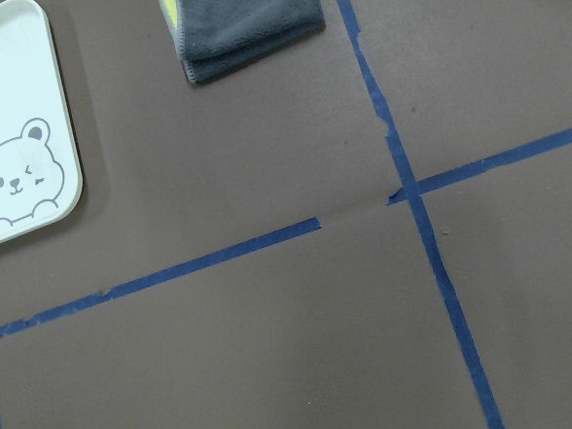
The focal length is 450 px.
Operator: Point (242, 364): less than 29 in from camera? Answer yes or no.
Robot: yes
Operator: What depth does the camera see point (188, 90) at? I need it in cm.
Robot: 38.5 cm
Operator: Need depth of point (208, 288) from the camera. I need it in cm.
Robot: 35.8 cm
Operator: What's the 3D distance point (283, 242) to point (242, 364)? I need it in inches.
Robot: 3.9 in
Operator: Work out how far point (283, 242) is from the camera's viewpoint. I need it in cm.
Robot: 34.8 cm
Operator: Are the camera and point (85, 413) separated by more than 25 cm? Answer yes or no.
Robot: yes
